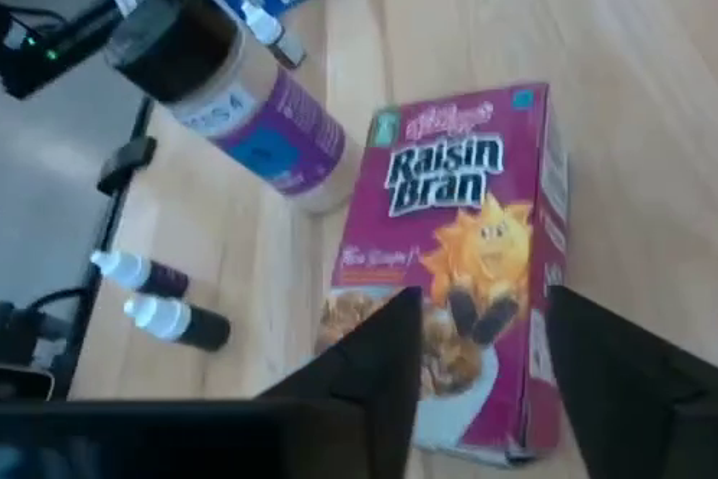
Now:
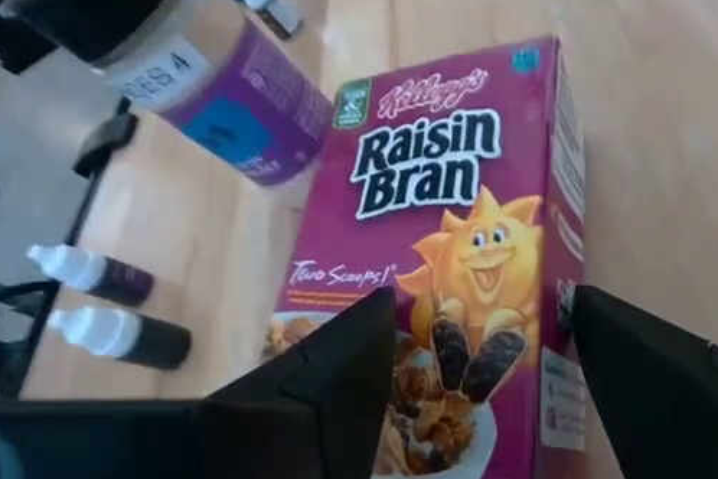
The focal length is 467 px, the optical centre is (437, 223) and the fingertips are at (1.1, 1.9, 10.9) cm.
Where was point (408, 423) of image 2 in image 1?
[434, 362]
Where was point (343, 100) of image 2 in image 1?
[378, 124]
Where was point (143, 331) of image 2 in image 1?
[192, 318]
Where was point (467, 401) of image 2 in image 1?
[476, 346]
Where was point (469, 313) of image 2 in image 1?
[478, 284]
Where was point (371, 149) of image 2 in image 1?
[400, 163]
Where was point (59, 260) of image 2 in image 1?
[116, 263]
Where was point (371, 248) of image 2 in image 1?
[401, 238]
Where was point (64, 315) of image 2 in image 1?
[134, 304]
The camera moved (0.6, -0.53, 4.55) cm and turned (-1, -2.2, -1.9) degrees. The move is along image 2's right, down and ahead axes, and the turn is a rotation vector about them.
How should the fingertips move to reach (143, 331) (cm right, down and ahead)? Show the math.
Match in image 1: (192, 318)
Lens distortion: small
Without the rotation = (192, 318) rotated by (1, 2.2, 1.9) degrees = (212, 300)
Parallax in x = 212 - 143 = 69 px
Pixels from centre = 212 - 437 = -225 px
Depth = (focal length · move right - pixels from centre · move ahead) / parallax = (467 · 0.6 - (-225) · 4.55) / 69 = (280.2 - (-1023.75)) / 69 = 1303.95 / 69 = 18.9 cm
Right of the camera ≈ -12.1 cm
Down from the camera ≈ 4.4 cm
Offset = (right, down, depth) - fingertips = (-12.1, 4.4, 18.9) - (1.1, 1.9, 10.9) = (-13.2, 2.5, 8.0) cm
Between the fingers? no
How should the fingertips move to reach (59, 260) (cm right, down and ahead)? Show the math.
Match in image 1: (116, 263)
Lens distortion: small
Without the rotation = (116, 263) rotated by (1, 2.2, 1.9) degrees = (141, 244)
Parallax in x = 141 - 59 = 82 px
Pixels from centre = 141 - 437 = -296 px
Depth = (focal length · move right - pixels from centre · move ahead) / parallax = (467 · 0.6 - (-296) · 4.55) / 82 = (280.2 - (-1346.8)) / 82 = 1627 / 82 = 19.8 cm
Right of the camera ≈ -16.2 cm
Down from the camera ≈ 1.6 cm
Offset = (right, down, depth) - fingertips = (-16.2, 1.6, 19.8) - (1.1, 1.9, 10.9) = (-17.3, -0.3, 8.9) cm
Between the fingers? no
